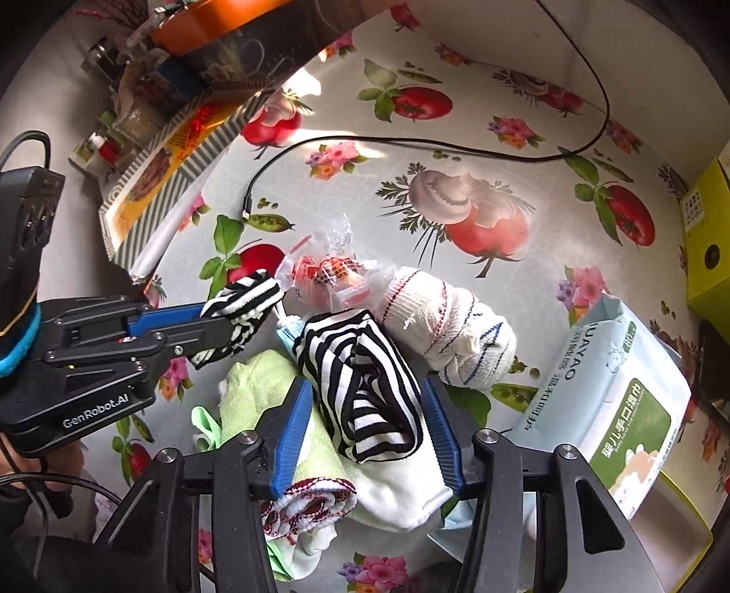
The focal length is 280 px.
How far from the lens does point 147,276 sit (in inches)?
11.17

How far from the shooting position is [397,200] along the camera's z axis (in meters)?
0.210

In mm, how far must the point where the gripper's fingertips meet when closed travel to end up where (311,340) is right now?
42

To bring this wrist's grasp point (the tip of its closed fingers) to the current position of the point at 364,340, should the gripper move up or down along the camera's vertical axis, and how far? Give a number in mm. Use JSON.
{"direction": "up", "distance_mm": 21}

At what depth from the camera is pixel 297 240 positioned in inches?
8.63

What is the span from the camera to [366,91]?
252mm

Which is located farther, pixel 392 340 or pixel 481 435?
pixel 392 340

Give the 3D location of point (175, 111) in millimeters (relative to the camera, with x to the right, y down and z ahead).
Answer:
(-381, -401, 362)

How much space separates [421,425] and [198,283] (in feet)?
0.761

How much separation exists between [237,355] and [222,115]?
396mm

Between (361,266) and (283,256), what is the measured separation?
7.7cm

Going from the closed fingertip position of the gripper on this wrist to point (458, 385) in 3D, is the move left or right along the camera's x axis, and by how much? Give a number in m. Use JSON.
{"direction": "right", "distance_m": 0.050}

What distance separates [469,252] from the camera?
186 millimetres

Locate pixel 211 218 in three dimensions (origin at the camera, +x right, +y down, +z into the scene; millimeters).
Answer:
(-161, -96, 252)

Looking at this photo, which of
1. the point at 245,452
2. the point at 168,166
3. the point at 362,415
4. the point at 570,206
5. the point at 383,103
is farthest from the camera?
the point at 168,166

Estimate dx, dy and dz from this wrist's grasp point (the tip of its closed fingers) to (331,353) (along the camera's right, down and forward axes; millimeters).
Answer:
(-18, -15, 10)

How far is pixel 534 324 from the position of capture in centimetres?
16.3

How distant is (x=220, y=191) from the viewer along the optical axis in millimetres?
251

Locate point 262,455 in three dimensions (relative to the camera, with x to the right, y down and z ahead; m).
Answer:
(-0.031, 0.044, 0.073)

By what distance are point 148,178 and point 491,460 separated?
56.6 cm

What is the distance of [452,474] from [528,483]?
0.083 feet

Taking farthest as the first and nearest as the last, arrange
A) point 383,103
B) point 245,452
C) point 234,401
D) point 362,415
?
point 383,103, point 234,401, point 362,415, point 245,452

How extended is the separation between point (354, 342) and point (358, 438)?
5.1 cm

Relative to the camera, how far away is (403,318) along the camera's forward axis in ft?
0.473

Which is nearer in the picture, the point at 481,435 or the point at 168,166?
the point at 481,435

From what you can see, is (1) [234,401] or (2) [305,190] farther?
(2) [305,190]

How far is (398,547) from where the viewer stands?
0.458ft
